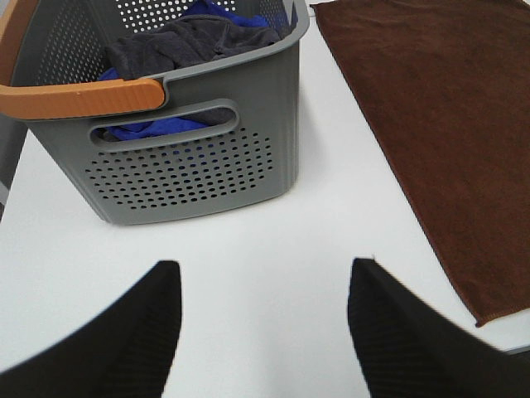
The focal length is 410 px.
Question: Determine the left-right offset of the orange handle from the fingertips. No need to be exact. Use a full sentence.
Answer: The lateral shift required before the jaws line up with the orange handle is 0.12 m to the left.

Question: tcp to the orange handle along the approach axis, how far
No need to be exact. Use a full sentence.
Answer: The gripper's remaining advance to be level with the orange handle is 0.19 m.

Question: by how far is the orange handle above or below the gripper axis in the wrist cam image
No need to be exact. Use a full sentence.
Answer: To bring the jaws onto the orange handle vertically in the wrist view, the gripper should travel 0.02 m up.

